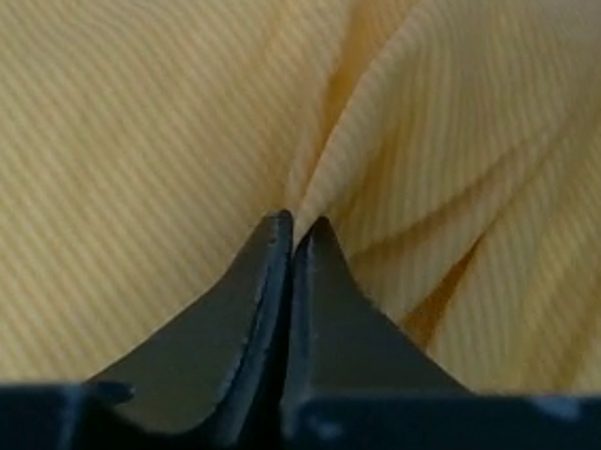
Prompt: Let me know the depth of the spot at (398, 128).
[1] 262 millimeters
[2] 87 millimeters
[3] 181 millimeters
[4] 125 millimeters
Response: [3] 181 millimeters

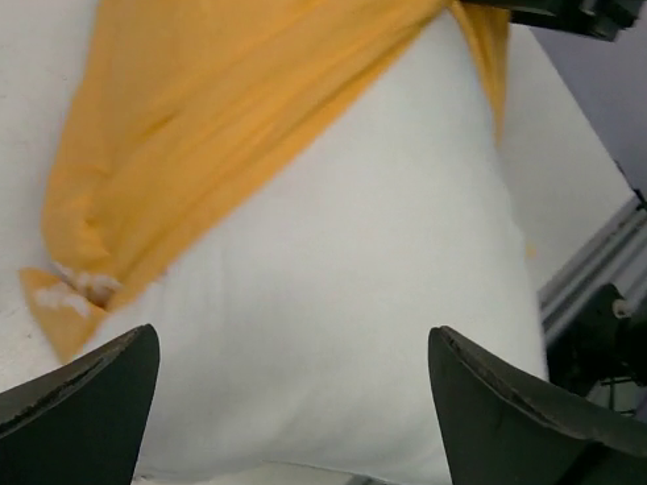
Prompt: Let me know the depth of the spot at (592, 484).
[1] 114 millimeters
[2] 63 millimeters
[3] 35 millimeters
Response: [2] 63 millimeters

